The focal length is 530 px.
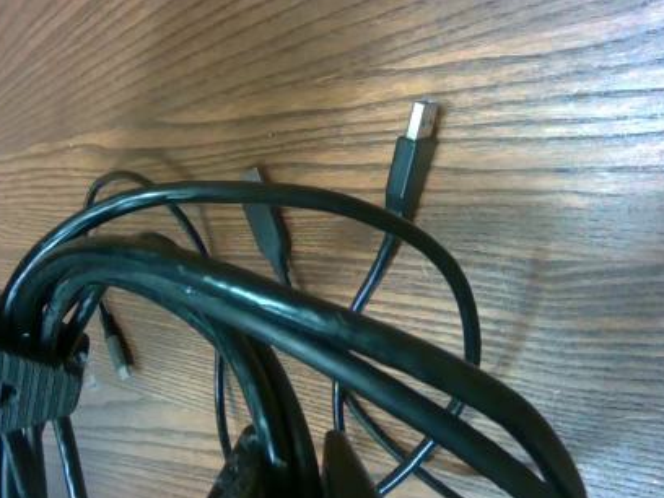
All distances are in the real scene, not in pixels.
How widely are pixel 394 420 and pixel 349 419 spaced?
0.023 m

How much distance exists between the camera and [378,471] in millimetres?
229

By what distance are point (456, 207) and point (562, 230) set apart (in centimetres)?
3.7

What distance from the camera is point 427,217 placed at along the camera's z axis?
7.91 inches

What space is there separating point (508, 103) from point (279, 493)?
151 mm

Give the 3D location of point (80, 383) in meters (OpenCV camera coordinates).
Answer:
(-0.068, 0.036, 0.138)

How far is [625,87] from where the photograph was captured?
159 millimetres

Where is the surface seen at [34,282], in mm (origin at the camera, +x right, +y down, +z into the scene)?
(-70, 8, 121)

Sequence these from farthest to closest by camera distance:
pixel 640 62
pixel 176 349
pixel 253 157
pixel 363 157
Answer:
pixel 176 349 > pixel 253 157 > pixel 363 157 > pixel 640 62

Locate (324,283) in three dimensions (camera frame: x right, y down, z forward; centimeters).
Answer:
(-0.3, 1.6, 23.2)

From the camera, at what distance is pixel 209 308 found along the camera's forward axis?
0.274ft

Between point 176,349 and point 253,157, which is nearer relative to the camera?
point 253,157

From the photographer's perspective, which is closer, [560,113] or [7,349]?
[7,349]

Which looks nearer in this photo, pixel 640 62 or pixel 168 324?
pixel 640 62

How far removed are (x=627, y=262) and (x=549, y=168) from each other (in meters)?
0.038

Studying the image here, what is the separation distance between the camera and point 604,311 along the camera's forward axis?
0.169 meters

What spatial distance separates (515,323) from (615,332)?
0.102 feet

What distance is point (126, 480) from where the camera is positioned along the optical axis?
350 mm

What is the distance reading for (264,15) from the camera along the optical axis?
0.766 feet

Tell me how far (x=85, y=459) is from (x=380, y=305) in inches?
11.40

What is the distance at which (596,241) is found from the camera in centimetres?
16.8

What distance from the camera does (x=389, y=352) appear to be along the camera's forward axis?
7.7cm

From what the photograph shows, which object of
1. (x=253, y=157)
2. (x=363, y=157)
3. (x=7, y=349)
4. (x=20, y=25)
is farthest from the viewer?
(x=20, y=25)
